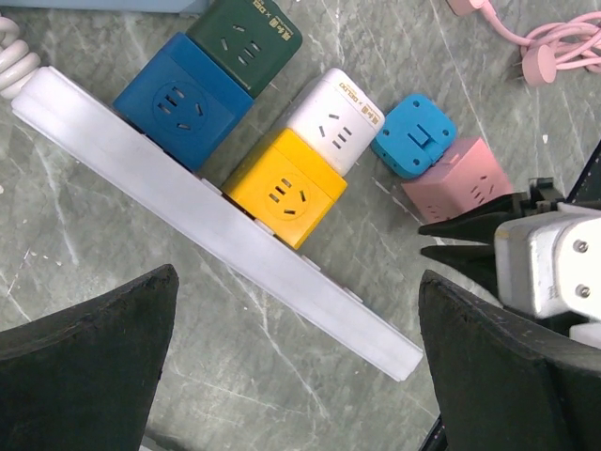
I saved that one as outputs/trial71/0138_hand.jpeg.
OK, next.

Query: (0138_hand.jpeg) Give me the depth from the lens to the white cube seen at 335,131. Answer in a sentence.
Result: It's 28.3 cm away.
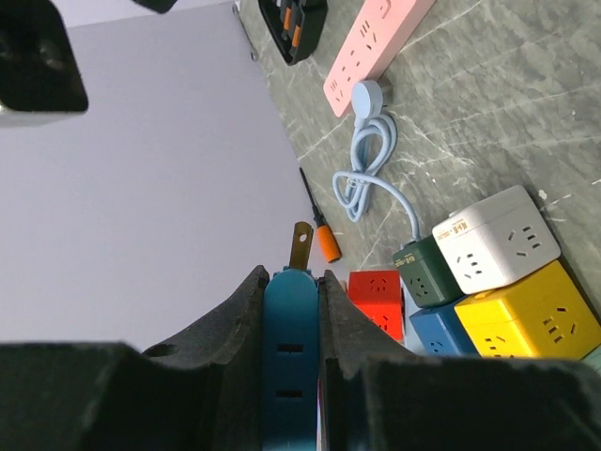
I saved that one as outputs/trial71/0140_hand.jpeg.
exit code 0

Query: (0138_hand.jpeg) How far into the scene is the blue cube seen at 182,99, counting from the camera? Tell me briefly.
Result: 24.0 cm.
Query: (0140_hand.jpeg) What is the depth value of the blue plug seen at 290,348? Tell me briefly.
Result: 11.4 cm.
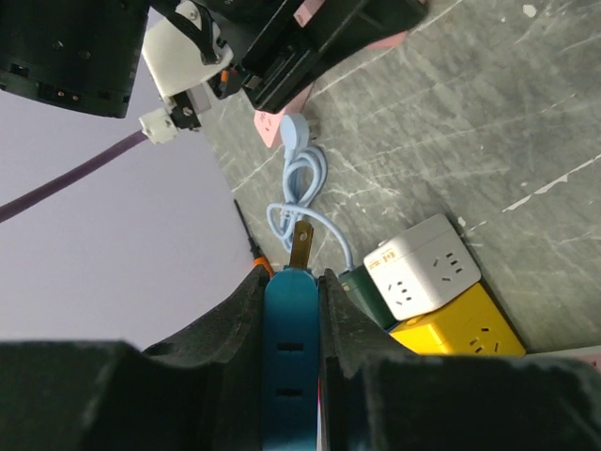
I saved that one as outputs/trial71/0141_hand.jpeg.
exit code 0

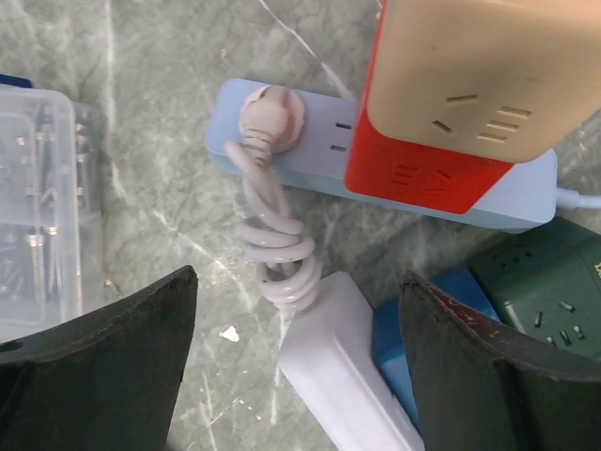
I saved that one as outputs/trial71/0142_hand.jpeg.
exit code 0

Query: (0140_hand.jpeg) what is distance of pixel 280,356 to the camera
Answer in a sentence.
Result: The depth is 11.2 cm.
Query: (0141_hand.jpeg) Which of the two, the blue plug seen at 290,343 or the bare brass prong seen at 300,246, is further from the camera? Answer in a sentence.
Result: That would be the bare brass prong.
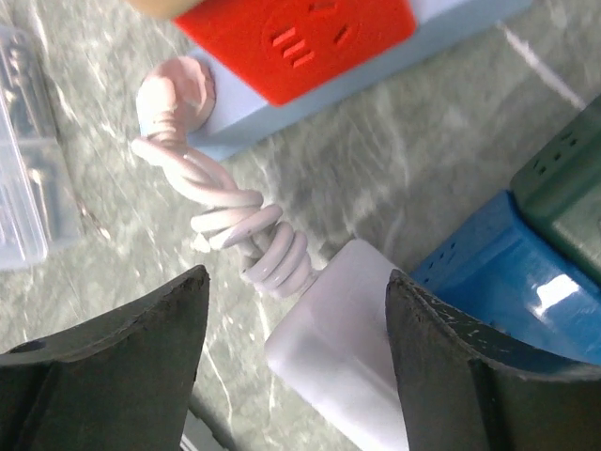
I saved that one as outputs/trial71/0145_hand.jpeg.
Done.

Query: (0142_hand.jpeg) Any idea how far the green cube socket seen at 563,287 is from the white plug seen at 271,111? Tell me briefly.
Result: Roughly 15.2 cm.
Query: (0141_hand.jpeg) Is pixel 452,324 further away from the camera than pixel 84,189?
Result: No.
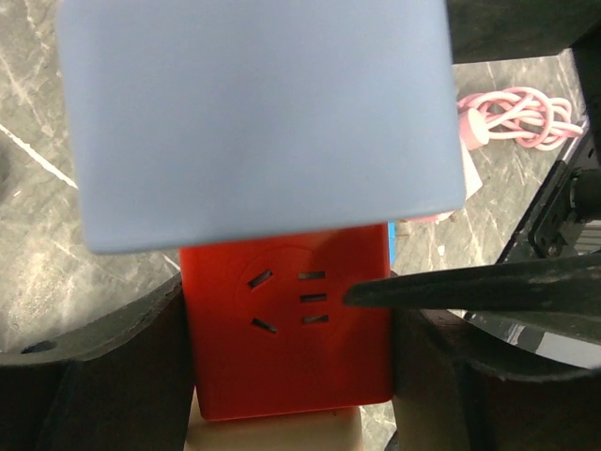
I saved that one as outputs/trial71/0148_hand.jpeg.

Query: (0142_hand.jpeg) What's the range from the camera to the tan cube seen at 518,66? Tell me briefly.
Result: Estimated at 8.4 cm.
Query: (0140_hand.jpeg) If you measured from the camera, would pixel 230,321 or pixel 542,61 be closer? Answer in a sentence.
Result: Pixel 230,321 is closer to the camera.
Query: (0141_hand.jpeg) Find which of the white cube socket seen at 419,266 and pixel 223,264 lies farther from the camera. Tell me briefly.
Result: Pixel 223,264.
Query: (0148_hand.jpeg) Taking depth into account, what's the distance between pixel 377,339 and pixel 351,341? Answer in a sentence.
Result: That's roughly 1.2 cm.
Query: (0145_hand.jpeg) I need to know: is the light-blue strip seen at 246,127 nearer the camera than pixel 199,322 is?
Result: No.
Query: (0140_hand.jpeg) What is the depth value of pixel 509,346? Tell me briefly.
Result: Roughly 26.0 cm.
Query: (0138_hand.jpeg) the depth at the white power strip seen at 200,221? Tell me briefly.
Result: Close to 23.4 cm.
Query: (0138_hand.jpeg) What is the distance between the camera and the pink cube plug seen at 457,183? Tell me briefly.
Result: Roughly 32.1 cm.
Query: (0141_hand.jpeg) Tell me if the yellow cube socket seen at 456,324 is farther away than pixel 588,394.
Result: Yes.
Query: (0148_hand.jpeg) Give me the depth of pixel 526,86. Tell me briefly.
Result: About 45.7 cm.
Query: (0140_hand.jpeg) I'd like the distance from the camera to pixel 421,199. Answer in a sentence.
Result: It's 41.9 cm away.
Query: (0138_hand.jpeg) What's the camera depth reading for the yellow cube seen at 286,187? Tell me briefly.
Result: Depth: 26.6 cm.
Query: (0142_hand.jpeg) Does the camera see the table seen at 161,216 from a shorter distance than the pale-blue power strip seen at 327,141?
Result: No.
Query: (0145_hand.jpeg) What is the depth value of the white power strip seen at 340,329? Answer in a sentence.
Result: Its depth is about 14.0 cm.
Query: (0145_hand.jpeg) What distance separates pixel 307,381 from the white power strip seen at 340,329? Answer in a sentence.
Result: It's about 2.1 cm.
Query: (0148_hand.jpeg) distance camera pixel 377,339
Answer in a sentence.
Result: That's 9.2 cm.
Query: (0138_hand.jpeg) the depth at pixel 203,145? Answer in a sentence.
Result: The depth is 24.7 cm.
